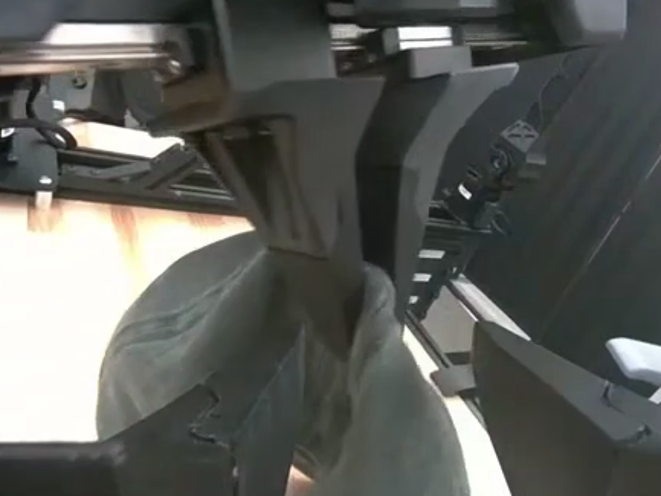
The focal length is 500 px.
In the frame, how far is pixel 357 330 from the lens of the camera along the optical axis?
0.398ft

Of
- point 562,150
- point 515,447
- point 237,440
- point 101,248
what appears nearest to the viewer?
point 237,440

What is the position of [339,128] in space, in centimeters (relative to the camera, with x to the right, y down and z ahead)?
(0.2, -2.5, 10.3)

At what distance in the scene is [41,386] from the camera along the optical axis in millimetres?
292

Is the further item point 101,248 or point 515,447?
point 101,248

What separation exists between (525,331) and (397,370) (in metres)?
2.338

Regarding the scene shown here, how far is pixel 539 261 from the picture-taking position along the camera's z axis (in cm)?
219.8

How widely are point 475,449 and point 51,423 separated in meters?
0.291

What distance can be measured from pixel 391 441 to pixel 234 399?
50mm

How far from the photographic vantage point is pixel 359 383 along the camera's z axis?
113 millimetres

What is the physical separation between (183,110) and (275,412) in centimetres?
6.2

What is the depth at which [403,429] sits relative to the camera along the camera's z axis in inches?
4.22

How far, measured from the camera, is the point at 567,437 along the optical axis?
0.222 feet

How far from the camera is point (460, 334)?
2.130 m

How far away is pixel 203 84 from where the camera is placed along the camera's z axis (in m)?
0.094

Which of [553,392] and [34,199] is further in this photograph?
[34,199]

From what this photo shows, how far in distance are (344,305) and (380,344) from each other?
1.3cm

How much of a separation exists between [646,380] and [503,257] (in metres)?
1.536

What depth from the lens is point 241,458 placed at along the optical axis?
61mm

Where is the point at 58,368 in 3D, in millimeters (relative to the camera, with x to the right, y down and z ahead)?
(-167, 74, 307)

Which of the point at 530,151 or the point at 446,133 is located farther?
the point at 530,151

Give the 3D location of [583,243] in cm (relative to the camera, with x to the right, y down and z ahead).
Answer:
(105.5, -1.9, 201.4)

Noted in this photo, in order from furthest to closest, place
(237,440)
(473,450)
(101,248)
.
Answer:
(101,248) → (473,450) → (237,440)
